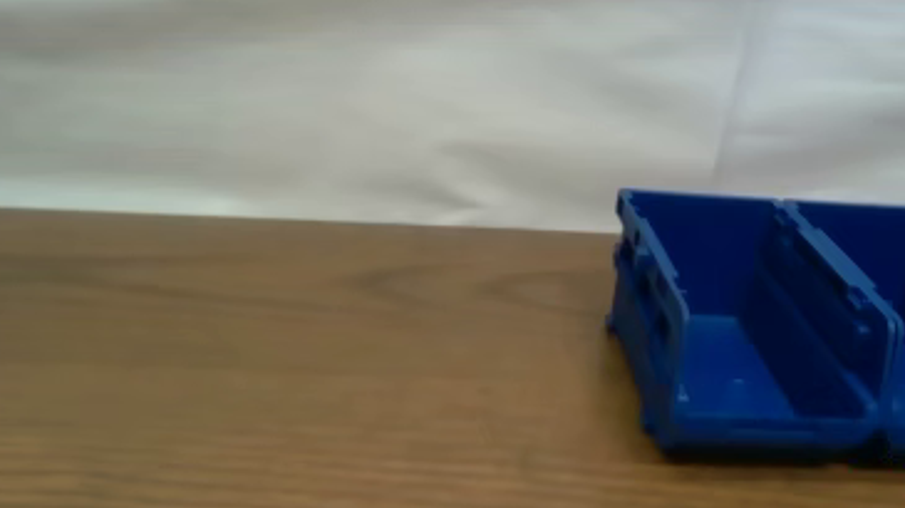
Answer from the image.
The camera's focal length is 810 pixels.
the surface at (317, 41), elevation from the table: 13.1 centimetres
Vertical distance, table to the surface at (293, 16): 14.6 centimetres
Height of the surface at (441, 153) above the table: 6.0 centimetres
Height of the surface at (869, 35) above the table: 15.4 centimetres
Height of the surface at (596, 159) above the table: 6.1 centimetres
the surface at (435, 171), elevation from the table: 4.6 centimetres
